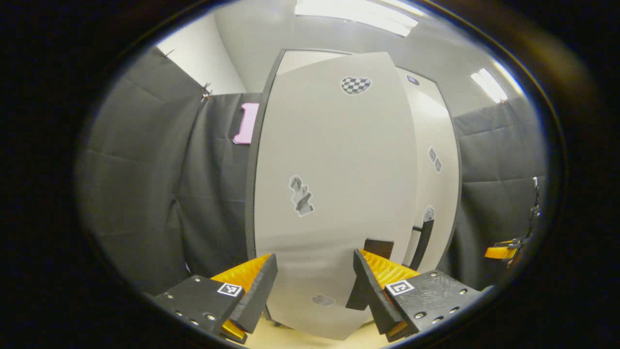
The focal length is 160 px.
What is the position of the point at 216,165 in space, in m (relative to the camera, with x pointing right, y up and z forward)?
(-0.580, 0.080, 0.827)

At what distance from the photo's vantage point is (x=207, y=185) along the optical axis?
0.799m

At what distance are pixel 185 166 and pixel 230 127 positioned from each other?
438mm

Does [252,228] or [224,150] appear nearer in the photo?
[252,228]

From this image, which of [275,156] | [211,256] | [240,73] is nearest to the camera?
[275,156]

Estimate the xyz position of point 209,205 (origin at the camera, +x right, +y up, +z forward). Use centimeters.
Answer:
(-61.5, -20.2, 78.4)

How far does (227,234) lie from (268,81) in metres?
0.908

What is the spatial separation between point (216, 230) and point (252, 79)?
2.589 metres

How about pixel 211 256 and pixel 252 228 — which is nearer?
pixel 252 228

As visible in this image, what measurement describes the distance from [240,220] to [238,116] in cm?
75.5

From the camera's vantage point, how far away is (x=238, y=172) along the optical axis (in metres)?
0.845

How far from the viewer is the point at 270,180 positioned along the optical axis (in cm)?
24.6

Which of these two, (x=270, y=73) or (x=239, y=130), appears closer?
(x=270, y=73)

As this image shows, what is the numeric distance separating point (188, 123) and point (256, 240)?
108.0 cm

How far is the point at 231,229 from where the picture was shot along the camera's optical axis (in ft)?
2.588

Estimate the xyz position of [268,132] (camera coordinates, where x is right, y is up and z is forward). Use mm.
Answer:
(-75, 89, 260)

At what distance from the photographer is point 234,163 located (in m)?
0.849

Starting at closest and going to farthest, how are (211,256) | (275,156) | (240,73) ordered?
1. (275,156)
2. (211,256)
3. (240,73)

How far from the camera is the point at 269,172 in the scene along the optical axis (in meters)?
0.249

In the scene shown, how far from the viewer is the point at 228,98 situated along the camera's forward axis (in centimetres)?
89.1

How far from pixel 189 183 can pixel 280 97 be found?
91.4 cm

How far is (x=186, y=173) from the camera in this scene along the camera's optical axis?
77.6 cm

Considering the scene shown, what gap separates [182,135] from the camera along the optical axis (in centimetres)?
74.2
